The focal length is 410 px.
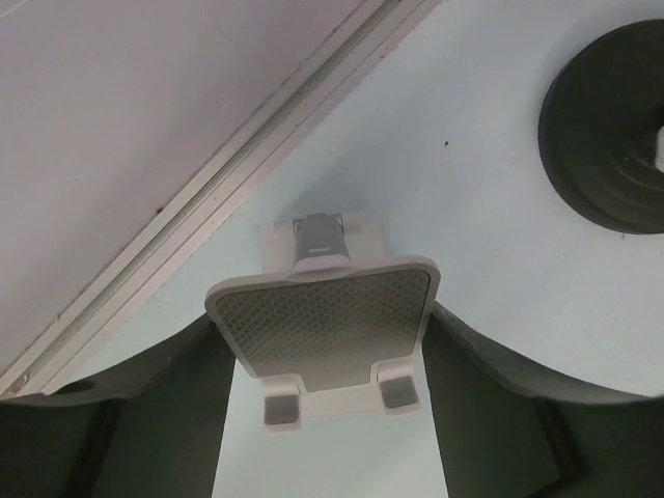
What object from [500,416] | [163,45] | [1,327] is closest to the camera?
[500,416]

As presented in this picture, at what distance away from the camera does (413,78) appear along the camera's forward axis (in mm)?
236

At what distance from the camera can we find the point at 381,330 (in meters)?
0.13

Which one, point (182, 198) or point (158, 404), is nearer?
point (158, 404)

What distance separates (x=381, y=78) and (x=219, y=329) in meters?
0.18

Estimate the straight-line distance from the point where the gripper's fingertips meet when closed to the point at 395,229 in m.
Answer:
0.10

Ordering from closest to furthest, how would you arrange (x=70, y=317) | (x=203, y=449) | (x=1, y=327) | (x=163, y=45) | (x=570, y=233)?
1. (x=203, y=449)
2. (x=163, y=45)
3. (x=570, y=233)
4. (x=1, y=327)
5. (x=70, y=317)

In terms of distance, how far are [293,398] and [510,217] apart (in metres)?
0.16

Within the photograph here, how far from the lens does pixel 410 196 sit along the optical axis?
9.33 inches

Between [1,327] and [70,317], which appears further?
[70,317]

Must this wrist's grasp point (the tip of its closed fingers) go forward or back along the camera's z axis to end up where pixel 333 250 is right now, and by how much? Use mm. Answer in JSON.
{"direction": "back", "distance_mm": 22}

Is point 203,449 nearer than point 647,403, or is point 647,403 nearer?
point 647,403

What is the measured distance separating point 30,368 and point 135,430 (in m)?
0.30

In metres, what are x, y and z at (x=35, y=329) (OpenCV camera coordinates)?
(-0.222, 0.057, 0.297)

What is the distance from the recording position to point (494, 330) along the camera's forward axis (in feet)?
0.77

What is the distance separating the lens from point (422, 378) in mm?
235

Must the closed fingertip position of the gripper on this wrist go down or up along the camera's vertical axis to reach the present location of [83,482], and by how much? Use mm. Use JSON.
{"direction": "down", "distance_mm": 17}

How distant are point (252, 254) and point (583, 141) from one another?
19.5cm

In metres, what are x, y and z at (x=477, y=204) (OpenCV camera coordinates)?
(0.082, -0.027, 0.233)

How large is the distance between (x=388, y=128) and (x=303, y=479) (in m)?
0.22

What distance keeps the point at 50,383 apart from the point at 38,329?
0.148ft

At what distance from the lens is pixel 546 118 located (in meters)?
0.22

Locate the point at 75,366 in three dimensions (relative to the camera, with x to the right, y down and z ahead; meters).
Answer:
(-0.172, 0.076, 0.265)

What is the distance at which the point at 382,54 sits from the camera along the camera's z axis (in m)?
0.24

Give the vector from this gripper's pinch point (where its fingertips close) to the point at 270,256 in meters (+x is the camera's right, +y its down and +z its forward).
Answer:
(-0.037, -0.015, 0.091)

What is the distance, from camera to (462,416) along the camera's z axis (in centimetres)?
9.9

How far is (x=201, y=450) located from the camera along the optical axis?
0.10 m
